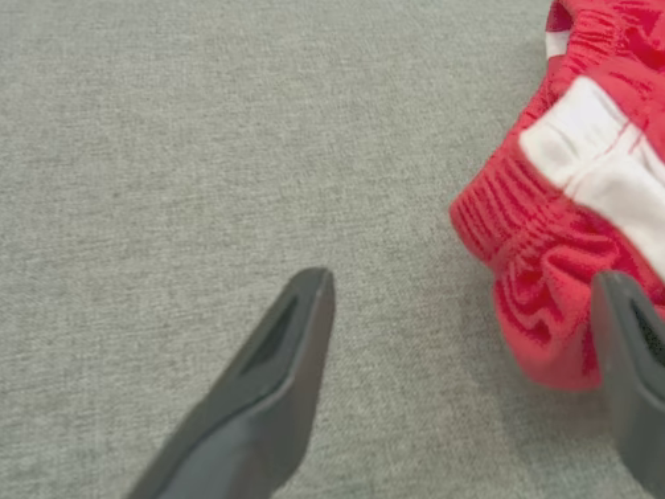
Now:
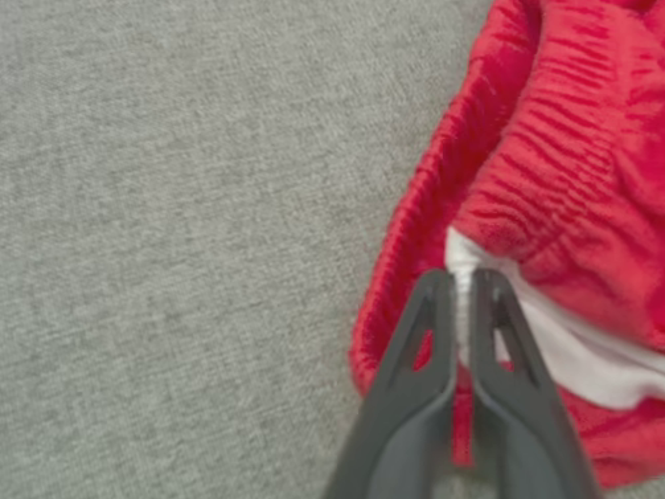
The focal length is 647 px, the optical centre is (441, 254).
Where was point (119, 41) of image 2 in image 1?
[250, 133]
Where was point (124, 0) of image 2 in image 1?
[257, 108]
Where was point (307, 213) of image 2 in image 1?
[369, 251]
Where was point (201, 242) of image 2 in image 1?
[291, 264]
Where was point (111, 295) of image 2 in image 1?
[223, 292]
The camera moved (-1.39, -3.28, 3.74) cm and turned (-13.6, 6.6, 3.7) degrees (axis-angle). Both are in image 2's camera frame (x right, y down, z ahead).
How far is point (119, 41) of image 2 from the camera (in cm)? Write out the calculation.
Match in image 1: (250, 133)
Lens distortion: small
Corrected for the turn = (250, 133) rotated by (13.6, -6.6, -3.7) degrees = (133, -29)
Shift in y = -29 - 41 = -70 px
Pixels from centre = -29 - 254 = -283 px
Depth = (focal length × move down - pixels from centre × move ahead) / shift = (647 × (-3.28) - (-283) × 3.74) / (-70) = (-2122.16 - (-1058.42)) / (-70) = -1063.74 / (-70) = 15.2 cm
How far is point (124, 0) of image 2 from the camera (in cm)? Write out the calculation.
Match in image 1: (257, 108)
Lens distortion: small
Corrected for the turn = (257, 108) rotated by (13.6, -6.6, -3.7) degrees = (137, -60)
Shift in y = -60 - 0 = -60 px
Pixels from centre = -60 - 254 = -314 px
Depth = (focal length × move down - pixels from centre × move ahead) / shift = (647 × (-3.28) - (-314) × 3.74) / (-60) = (-2122.16 - (-1174.36)) / (-60) = -947.8 / (-60) = 15.8 cm
